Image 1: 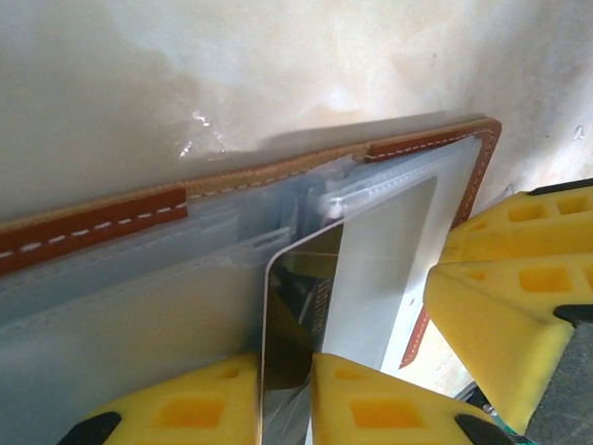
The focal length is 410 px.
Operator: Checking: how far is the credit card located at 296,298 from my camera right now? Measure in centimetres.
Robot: roughly 7.7 centimeters
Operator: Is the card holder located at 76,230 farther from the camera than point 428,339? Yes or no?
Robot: no
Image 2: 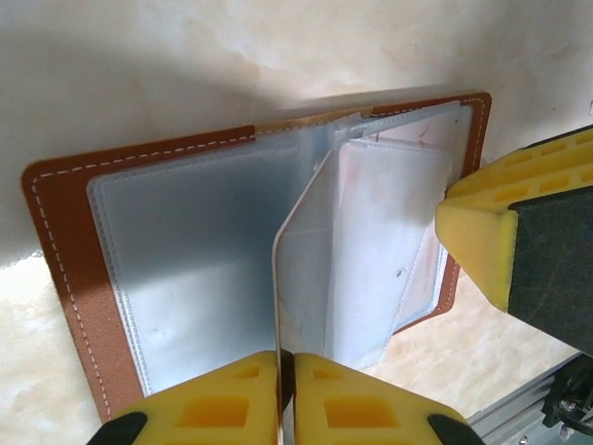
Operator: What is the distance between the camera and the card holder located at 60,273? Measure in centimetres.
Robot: roughly 10.0 centimeters
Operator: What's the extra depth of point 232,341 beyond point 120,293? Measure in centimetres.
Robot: roughly 2.5 centimeters
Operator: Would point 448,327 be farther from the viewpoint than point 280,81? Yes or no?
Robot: yes
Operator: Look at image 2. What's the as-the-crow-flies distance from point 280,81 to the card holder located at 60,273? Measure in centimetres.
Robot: roughly 7.8 centimeters
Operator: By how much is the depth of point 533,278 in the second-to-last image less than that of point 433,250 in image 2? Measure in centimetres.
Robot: 7.3 centimeters
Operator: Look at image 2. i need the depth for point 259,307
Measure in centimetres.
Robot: roughly 13.4 centimeters
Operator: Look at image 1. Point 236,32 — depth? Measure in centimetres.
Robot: roughly 5.9 centimeters
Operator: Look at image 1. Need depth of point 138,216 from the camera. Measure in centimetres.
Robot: roughly 5.9 centimeters
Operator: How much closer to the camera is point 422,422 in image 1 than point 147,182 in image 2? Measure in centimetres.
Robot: 3.9 centimeters
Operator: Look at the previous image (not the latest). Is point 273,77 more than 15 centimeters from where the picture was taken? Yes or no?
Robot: no
